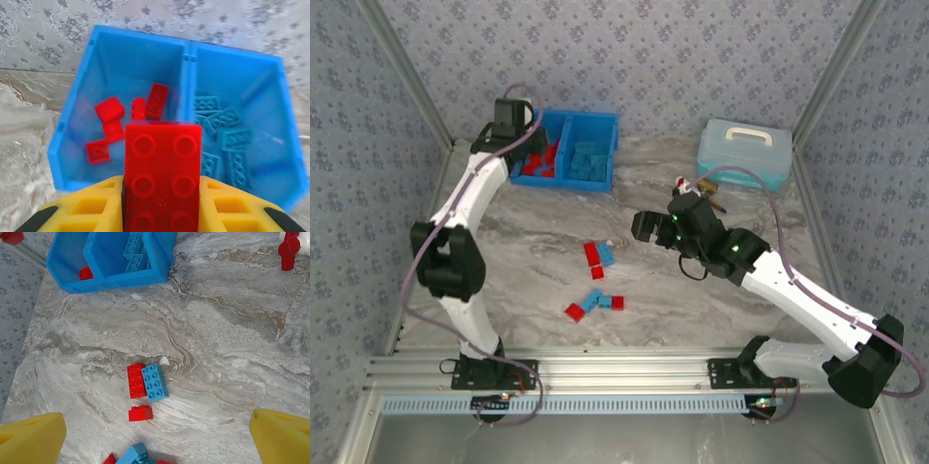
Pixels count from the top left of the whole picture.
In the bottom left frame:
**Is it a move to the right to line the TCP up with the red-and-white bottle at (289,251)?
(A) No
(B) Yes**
(B) Yes

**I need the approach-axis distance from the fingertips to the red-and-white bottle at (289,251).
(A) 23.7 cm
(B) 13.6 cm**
(A) 23.7 cm

